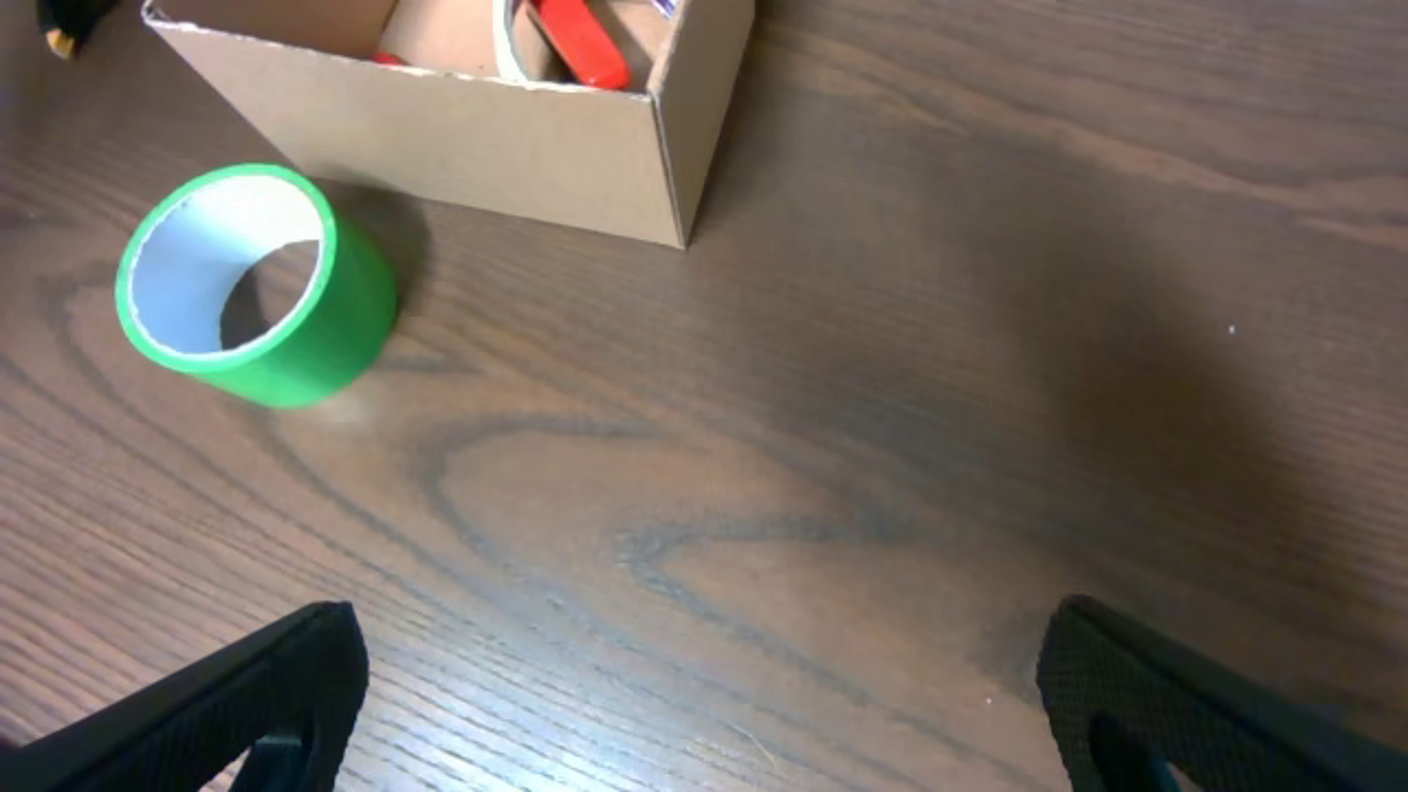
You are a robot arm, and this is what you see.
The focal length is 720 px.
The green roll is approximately 10.0 centimeters in width.
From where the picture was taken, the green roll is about 30.2 centimeters away.
